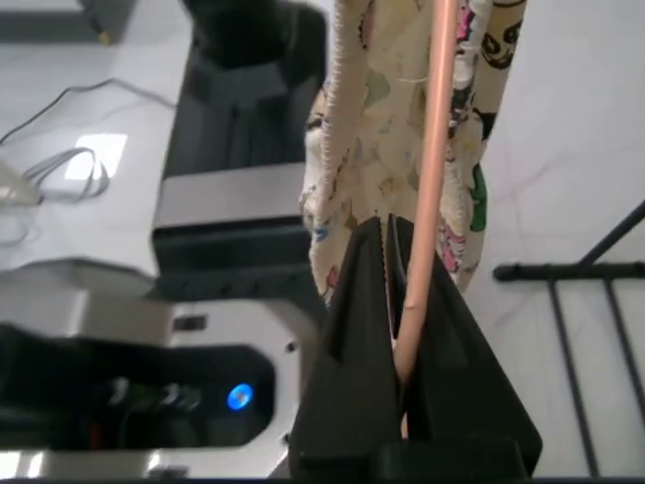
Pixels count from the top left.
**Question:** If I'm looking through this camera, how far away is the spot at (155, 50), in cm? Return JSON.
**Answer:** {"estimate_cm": 153.2}

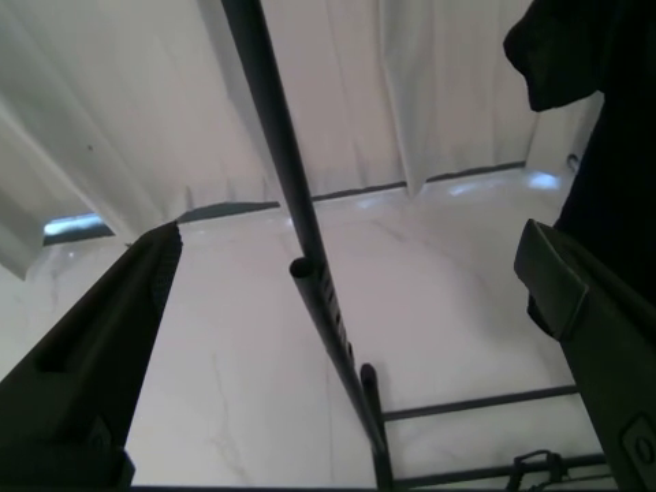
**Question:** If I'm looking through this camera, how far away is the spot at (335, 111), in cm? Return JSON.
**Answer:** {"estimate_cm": 124.2}

